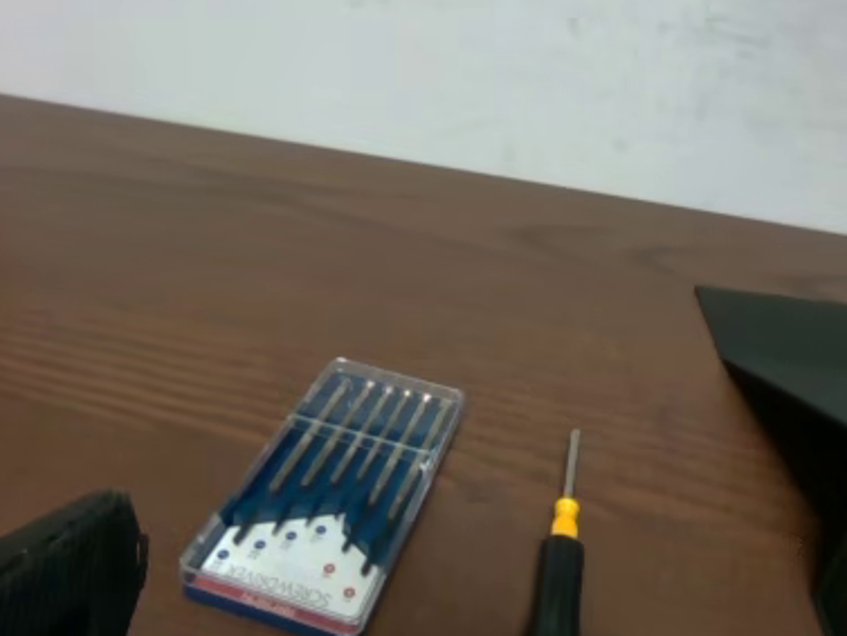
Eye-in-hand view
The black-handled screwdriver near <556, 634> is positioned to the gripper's right.
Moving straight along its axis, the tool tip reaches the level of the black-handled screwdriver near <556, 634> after 10.3 cm.
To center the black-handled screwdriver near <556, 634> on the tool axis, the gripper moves 2.0 cm right and 15.1 cm down.
